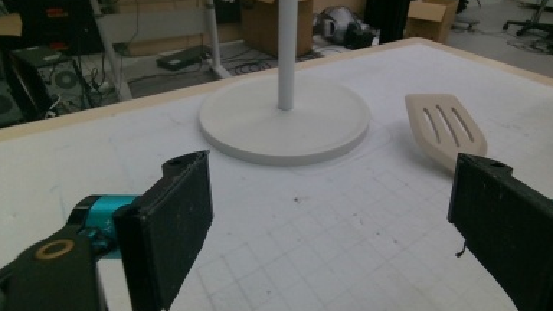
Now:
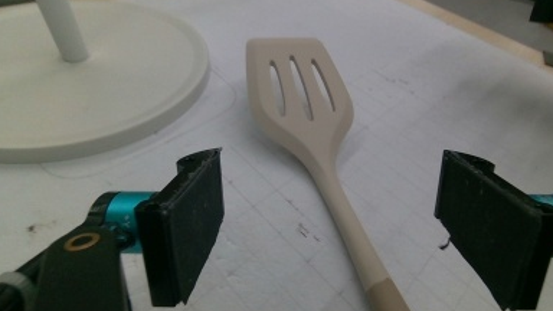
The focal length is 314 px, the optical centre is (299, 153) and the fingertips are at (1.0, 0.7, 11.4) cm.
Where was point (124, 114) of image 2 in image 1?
[328, 140]
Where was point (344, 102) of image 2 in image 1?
[479, 136]
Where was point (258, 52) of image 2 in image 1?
[415, 102]
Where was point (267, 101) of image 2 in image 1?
[426, 134]
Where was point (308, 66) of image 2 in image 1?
[450, 112]
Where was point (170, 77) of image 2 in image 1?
[348, 120]
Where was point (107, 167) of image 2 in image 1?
[325, 171]
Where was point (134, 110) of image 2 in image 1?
[333, 138]
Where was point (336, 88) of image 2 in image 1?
[471, 127]
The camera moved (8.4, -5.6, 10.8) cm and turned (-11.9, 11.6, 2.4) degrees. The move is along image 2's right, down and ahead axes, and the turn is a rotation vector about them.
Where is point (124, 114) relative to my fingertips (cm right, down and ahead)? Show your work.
In image 1: (328, 140)
Lens distortion: small
Corrected for the turn = (328, 140) rotated by (11.9, -11.6, -2.4) degrees = (262, 73)
Parallax in x = 262 - 124 = 138 px
Pixels from centre = 262 - 299 = -37 px
Depth = (focal length * move right - pixels from centre * move ahead) / parallax = (314 * 8.4 - (-37) * 10.8) / 138 = (2637.6 - (-399.6)) / 138 = 3037.2 / 138 = 22.0 cm
Right of the camera ≈ -12.4 cm
Down from the camera ≈ -2.8 cm
Offset = (right, down, depth) - fingertips = (-12.4, -2.8, 22.0) - (1.0, 0.7, 11.4) = (-13.4, -3.5, 10.6) cm
Between the fingers? no
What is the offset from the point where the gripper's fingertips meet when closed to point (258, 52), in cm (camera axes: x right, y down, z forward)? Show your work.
In image 1: (415, 102)
Lens distortion: small
Corrected for the turn = (415, 102) rotated by (11.9, -11.6, -2.4) degrees = (348, 33)
Parallax in x = 348 - 258 = 90 px
Pixels from centre = 348 - 299 = 49 px
Depth = (focal length * move right - pixels from centre * move ahead) / parallax = (314 * 8.4 - 49 * 10.8) / 90 = (2637.6 - 529.2) / 90 = 2108.4 / 90 = 23.4 cm
Right of the camera = (x - centre x) * depth / focal length = (258 - 299) * 23.4 / 314 = -3.1 cm
Down from the camera = (y - centre y) * depth / focal length = (52 - 153) * 23.4 / 314 = -7.5 cm
Offset = (right, down, depth) - fingertips = (-3.1, -7.5, 23.4) - (1.0, 0.7, 11.4) = (-4.1, -8.2, 12.0) cm
Between the fingers? no
